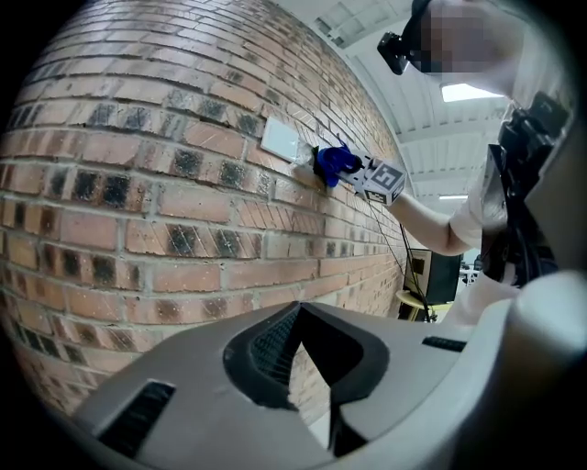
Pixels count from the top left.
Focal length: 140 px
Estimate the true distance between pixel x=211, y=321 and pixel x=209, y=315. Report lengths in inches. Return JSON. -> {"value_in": 0.6}
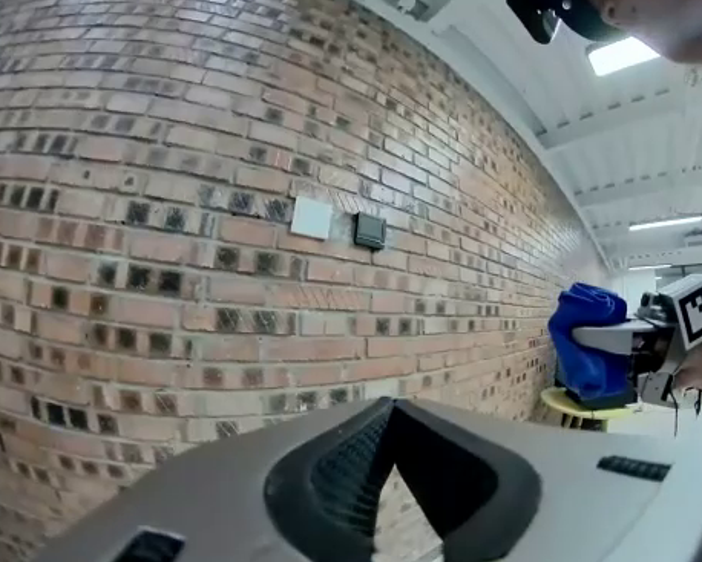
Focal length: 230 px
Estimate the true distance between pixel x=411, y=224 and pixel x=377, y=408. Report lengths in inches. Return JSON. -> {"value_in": 25.7}
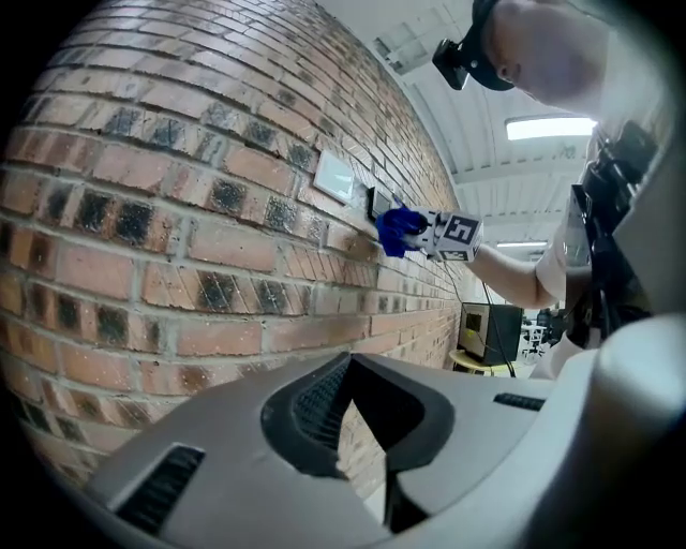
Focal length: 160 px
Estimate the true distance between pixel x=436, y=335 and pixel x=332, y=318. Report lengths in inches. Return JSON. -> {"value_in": 35.9}
